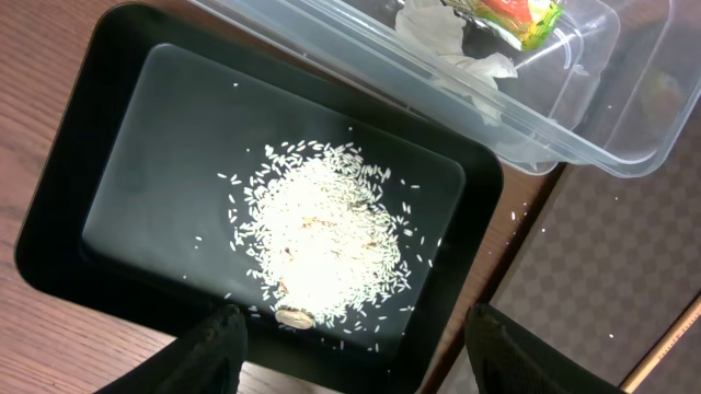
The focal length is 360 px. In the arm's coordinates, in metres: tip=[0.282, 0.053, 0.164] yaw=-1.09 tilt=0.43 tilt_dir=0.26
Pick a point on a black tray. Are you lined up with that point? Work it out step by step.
Black tray: pixel (123, 264)
Spot straight below the gripper: (328, 233)
Error right in the image ≈ -0.148 m
Error up in the image ≈ -0.023 m
Image right, in the arm's axes = (cos(yaw), sin(yaw)) = (cos(-1.09), sin(-1.09)) = (0.462, -0.887)
Image up, in the arm's axes = (-sin(yaw), cos(yaw)) = (0.887, 0.462)
Move = error right · image right + error up · image up = -0.148 · (0.462, -0.887) + (-0.023) · (0.887, 0.462) = (-0.089, 0.121) m
New position = tip + move = (0.282, 0.053) + (-0.089, 0.121) = (0.193, 0.174) m
Length of the move = √((-0.089)² + 0.121²) = 0.150 m
Lined up (within 0.02 m)? 0.150 ≥ 0.02, so no
